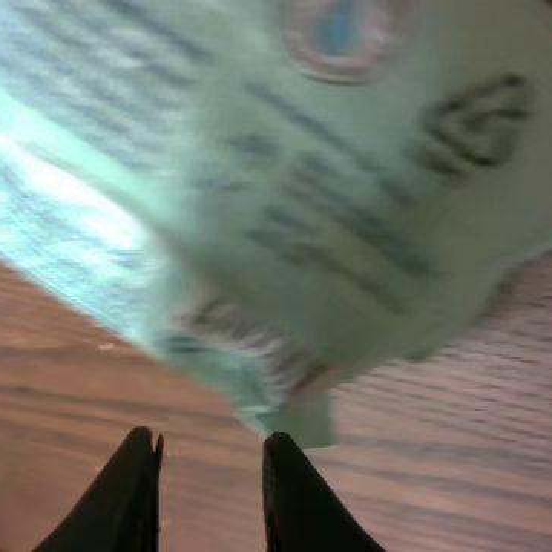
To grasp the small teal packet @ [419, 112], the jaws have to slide right.
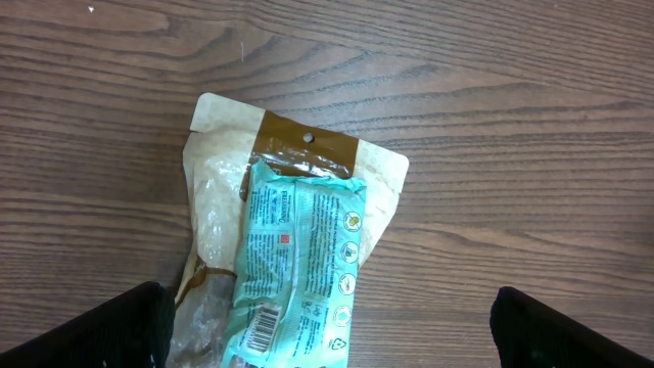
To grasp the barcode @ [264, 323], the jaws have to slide left.
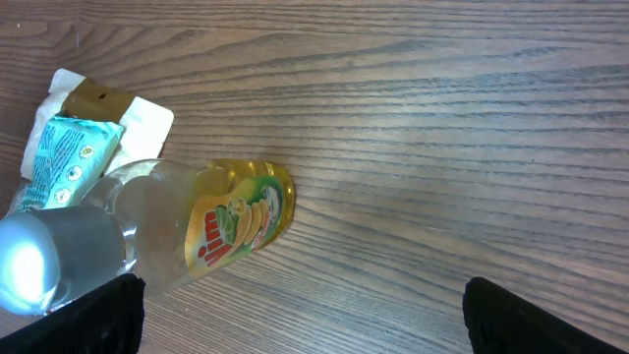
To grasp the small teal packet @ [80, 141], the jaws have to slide left.
